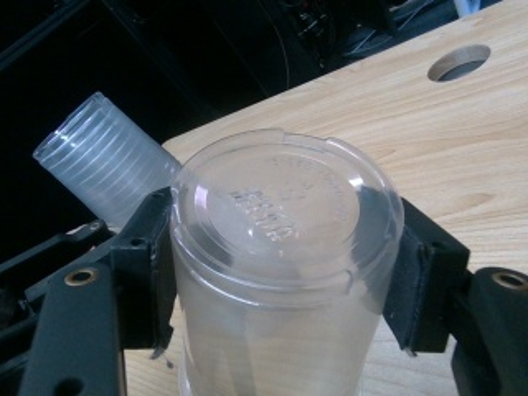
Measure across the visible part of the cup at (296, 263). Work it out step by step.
Physical size ≈ 4.7 cm
Opposite edges: (175, 263), (393, 263)
Size in the image = 393 − 175 = 218 px
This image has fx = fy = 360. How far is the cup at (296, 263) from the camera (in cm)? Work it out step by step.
Depth = focal length × physical size / size in the image = 360 × 4.7 / 218 = 7.8 cm
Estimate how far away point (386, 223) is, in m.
0.08
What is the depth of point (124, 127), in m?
0.19
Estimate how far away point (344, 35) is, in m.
1.92
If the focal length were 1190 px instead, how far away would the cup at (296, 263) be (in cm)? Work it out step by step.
Depth = focal length × physical size / size in the image = 1190 × 4.7 / 218 = 25.7 cm
